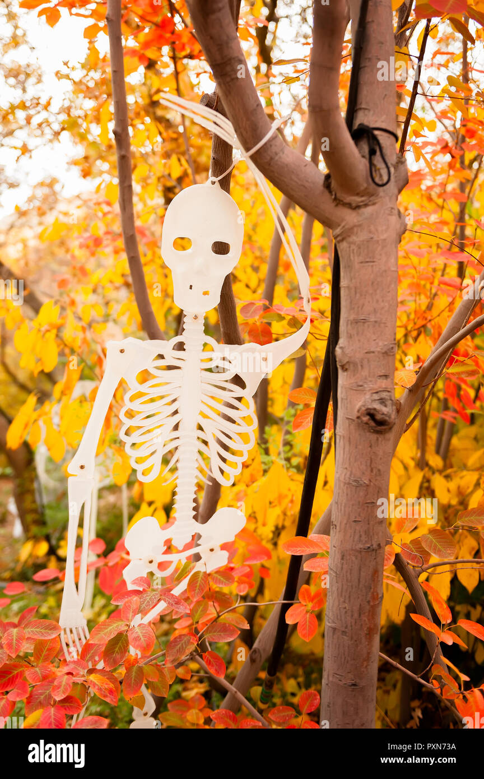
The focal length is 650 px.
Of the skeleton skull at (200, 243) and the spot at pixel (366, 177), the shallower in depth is the spot at pixel (366, 177).
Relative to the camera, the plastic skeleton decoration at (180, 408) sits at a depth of 0.79 m.
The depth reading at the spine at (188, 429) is 0.80 m.
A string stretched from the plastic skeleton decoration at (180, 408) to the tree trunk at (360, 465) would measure 0.24 m.
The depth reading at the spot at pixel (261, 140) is 0.61 m.
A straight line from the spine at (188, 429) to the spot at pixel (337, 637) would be 0.29 m long.
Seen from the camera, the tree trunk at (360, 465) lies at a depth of 0.66 m.
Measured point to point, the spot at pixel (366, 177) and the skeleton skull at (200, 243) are 0.22 m apart.
